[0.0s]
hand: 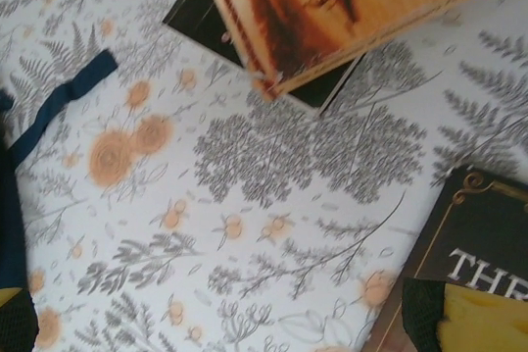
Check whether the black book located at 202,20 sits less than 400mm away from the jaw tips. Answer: Yes
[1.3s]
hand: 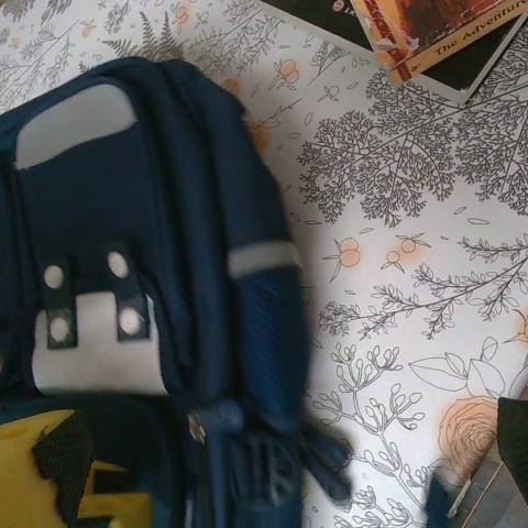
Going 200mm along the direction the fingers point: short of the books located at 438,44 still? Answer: No
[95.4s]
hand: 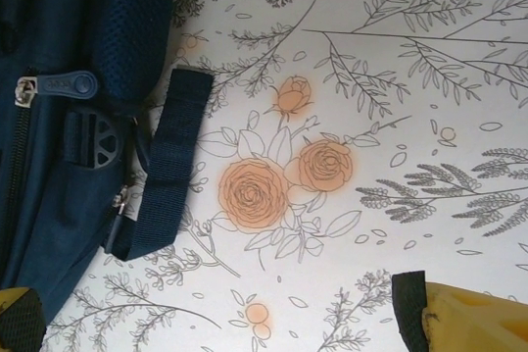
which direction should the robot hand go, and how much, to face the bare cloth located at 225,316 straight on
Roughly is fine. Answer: Right 4mm; down 100mm
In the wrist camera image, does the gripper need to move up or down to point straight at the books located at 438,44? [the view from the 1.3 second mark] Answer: Up
